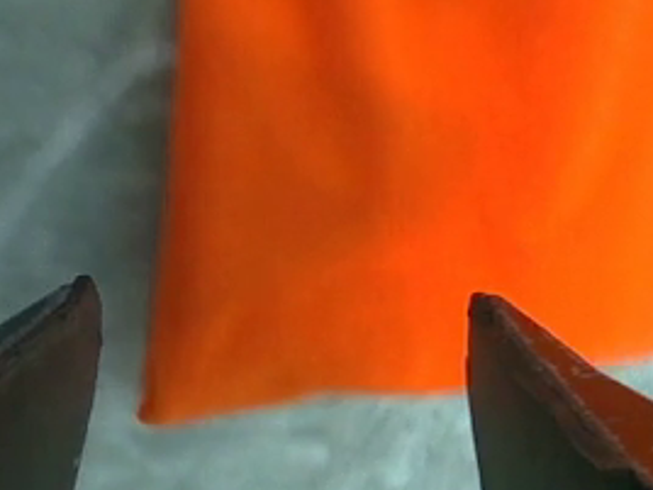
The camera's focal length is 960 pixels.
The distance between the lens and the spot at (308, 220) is 19.6cm.
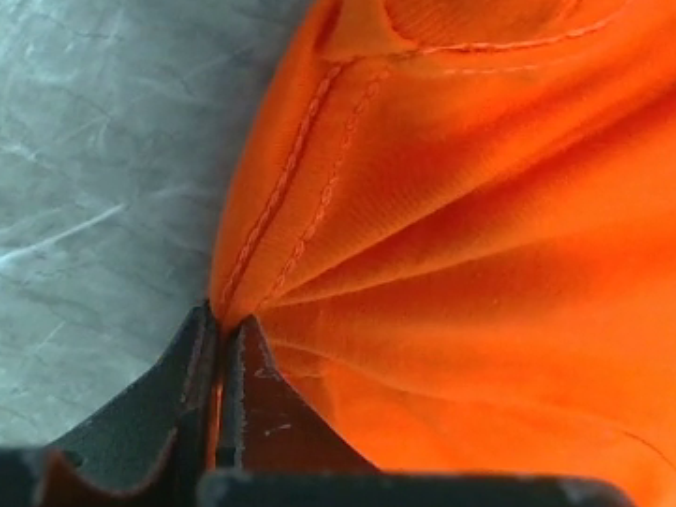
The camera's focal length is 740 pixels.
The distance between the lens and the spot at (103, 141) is 12.7cm.
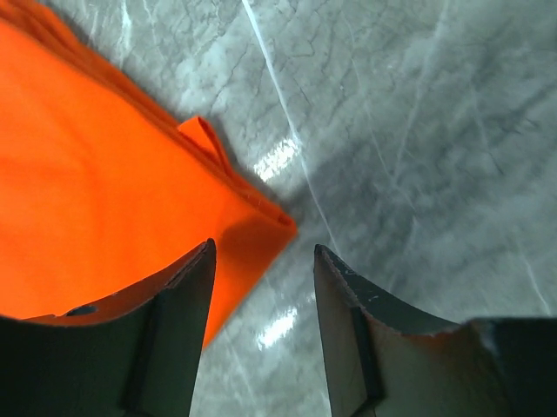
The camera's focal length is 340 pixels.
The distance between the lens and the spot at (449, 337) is 3.9cm.
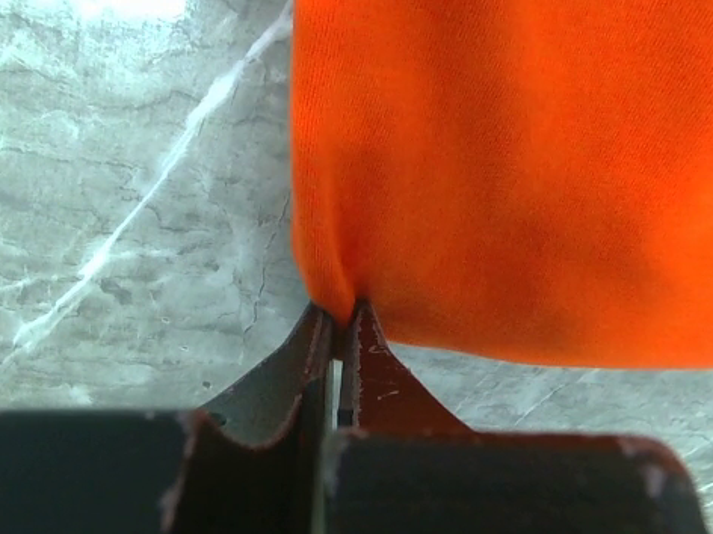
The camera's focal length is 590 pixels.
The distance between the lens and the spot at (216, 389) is 16.8cm.
